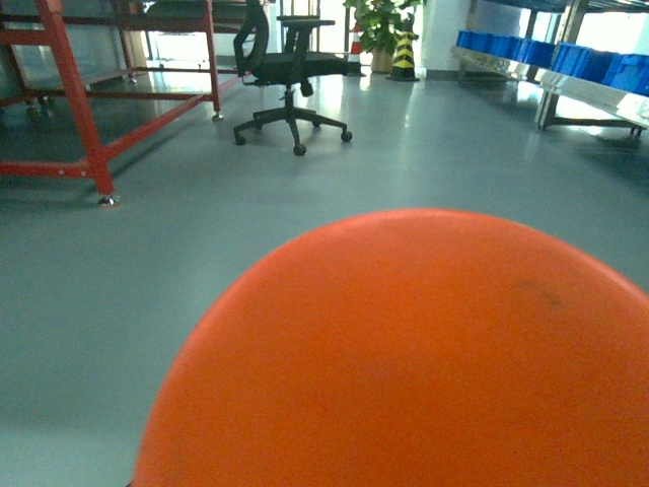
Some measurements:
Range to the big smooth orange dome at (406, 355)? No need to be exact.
0.10 meters.

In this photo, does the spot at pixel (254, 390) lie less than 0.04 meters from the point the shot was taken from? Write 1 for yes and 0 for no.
0

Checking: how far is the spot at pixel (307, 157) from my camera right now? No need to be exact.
2.06 meters.

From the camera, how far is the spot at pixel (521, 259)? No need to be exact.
0.11 meters.

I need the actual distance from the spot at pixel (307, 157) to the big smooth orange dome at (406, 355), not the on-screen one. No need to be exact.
2.03 meters.

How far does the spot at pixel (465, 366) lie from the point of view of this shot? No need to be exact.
0.10 meters.

